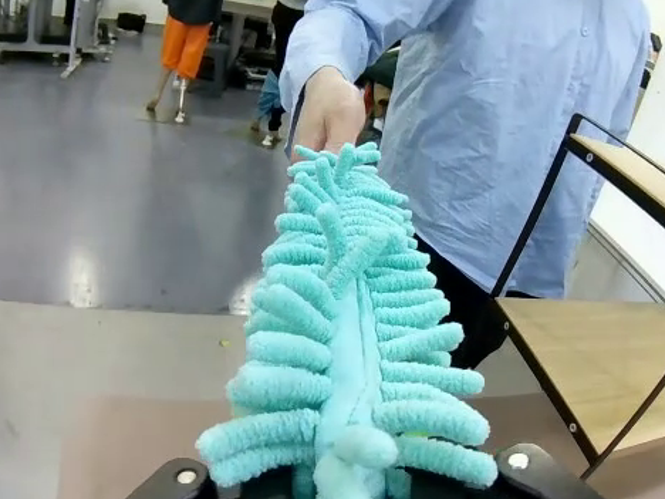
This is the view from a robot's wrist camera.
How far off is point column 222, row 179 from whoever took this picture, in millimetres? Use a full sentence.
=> The z-distance from the camera to point column 222, row 179 is 2802 millimetres.
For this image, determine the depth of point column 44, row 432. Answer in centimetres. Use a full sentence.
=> Point column 44, row 432 sits 127.0 centimetres from the camera.
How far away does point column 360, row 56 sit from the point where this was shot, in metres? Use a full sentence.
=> Point column 360, row 56 lies at roughly 0.535 metres from the camera.
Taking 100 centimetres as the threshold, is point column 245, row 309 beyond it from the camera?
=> Yes
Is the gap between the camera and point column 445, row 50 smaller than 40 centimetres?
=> No
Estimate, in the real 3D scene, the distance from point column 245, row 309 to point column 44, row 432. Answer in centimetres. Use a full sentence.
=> Point column 44, row 432 lies at a distance from point column 245, row 309 of about 90.6 centimetres.
